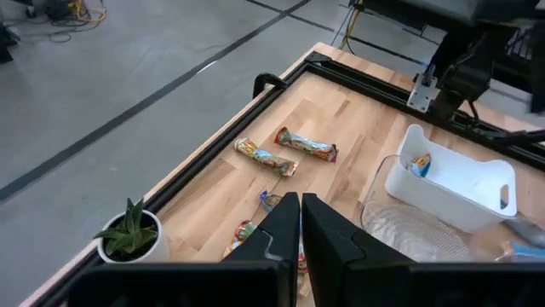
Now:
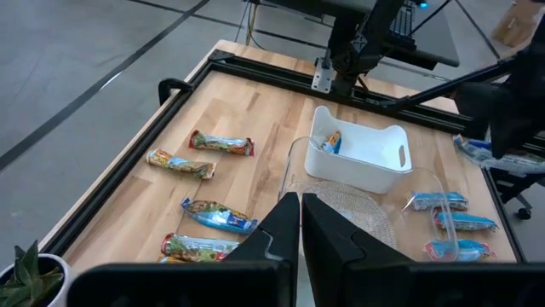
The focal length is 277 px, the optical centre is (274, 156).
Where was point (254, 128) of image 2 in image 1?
[339, 135]
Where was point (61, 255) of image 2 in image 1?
[155, 215]
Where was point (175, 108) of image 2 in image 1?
[267, 102]
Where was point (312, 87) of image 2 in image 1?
[408, 104]
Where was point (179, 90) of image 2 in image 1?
[273, 86]
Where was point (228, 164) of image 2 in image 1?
[309, 166]
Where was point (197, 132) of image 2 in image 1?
[285, 129]
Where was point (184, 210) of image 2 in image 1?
[261, 201]
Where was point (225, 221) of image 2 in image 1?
hidden
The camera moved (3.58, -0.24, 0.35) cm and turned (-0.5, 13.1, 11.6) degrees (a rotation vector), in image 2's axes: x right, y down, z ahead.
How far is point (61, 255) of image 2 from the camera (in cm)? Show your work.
In image 1: (155, 215)
Lens distortion: small
With the camera's turn undone = (155, 215) rotated by (0.5, -13.1, -11.6) degrees = (88, 253)
Disparity in x = 88 - 61 = 27 px
Pixels from centre = 88 - 274 = -186 px
Depth = (focal length * move right - pixels from centre * move ahead) / disparity = (277 * 3.58 - (-186) * 0.35) / 27 = (991.66 - (-65.1)) / 27 = 1056.76 / 27 = 39.1 cm
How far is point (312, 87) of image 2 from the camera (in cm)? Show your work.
In image 1: (408, 104)
Lens distortion: small
With the camera's turn undone = (408, 104) rotated by (0.5, -13.1, -11.6) degrees = (325, 87)
Disparity in x = 325 - 312 = 13 px
Pixels from centre = 325 - 274 = 51 px
Depth = (focal length * move right - pixels from centre * move ahead) / disparity = (277 * 3.58 - 51 * 0.35) / 13 = (991.66 - 17.85) / 13 = 973.81 / 13 = 74.9 cm
